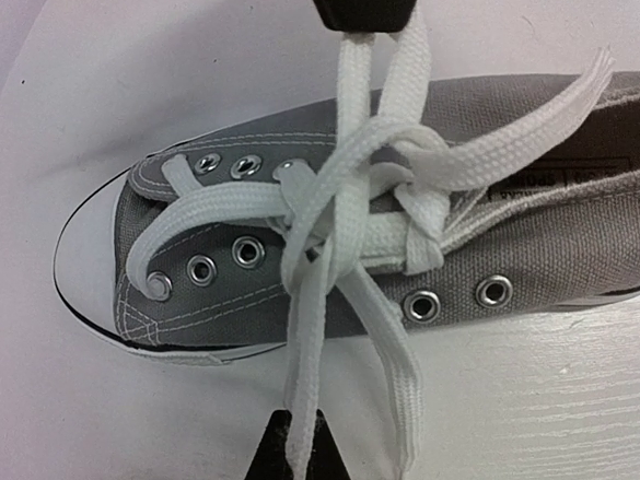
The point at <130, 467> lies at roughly 145 millimetres from the camera.
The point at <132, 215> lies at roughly 119 millimetres from the camera.
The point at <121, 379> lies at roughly 158 millimetres from the camera.
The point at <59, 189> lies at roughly 215 millimetres from the camera.
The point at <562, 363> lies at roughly 101 millimetres from the camera.
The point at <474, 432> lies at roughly 105 millimetres from the camera.
